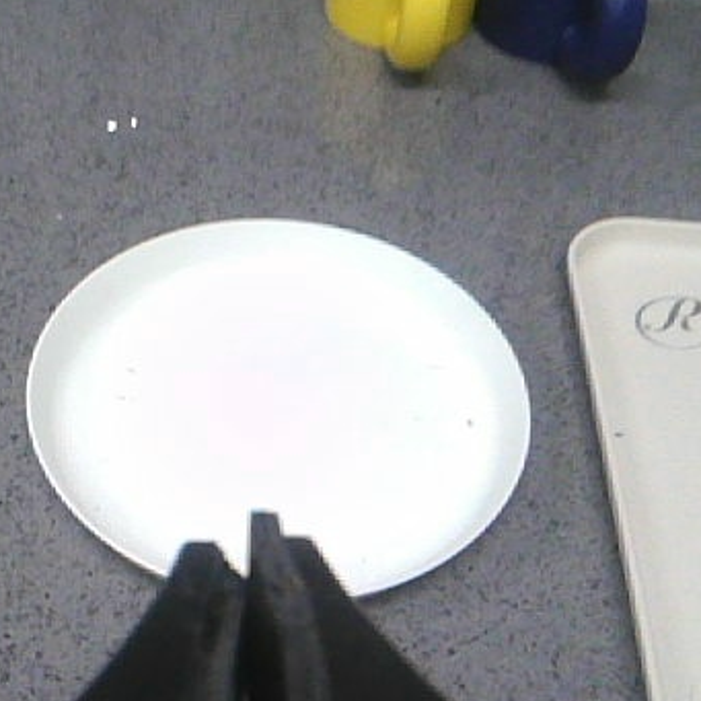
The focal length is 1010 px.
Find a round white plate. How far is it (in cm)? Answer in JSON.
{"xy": [297, 371], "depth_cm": 40.3}
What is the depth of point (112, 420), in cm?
38.4
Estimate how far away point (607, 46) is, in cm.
51.4
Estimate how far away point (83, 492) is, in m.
0.353
